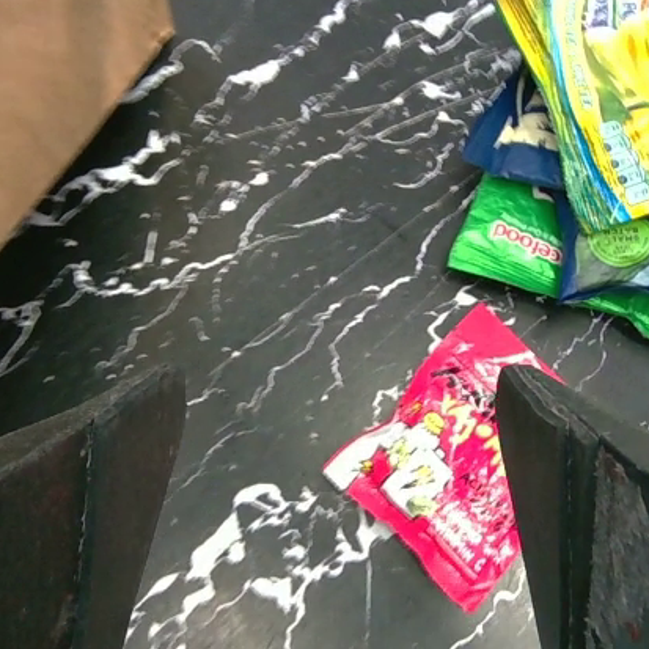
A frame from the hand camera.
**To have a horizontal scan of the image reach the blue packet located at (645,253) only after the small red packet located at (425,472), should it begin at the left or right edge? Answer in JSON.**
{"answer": "left"}

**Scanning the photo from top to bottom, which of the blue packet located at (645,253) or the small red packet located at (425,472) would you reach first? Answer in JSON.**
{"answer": "the blue packet"}

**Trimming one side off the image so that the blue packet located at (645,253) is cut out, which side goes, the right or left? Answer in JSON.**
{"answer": "right"}

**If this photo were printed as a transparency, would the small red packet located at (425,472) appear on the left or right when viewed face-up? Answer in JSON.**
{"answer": "right"}

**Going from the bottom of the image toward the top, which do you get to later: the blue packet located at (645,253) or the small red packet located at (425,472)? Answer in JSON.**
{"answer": "the blue packet"}

